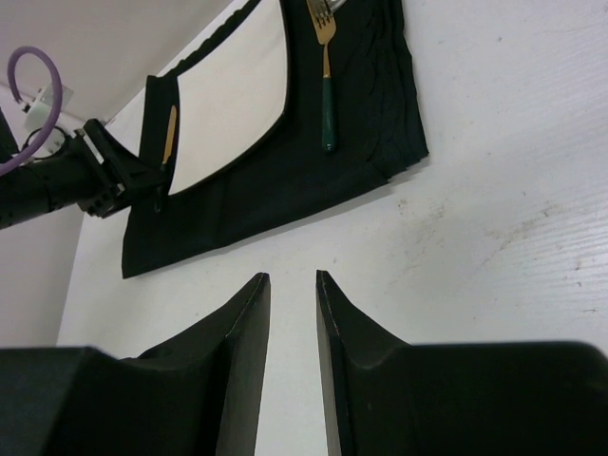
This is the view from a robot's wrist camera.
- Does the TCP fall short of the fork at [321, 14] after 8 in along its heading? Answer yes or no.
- yes
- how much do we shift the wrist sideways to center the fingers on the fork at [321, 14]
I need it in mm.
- right by 24 mm
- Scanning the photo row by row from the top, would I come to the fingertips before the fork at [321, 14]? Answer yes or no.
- no
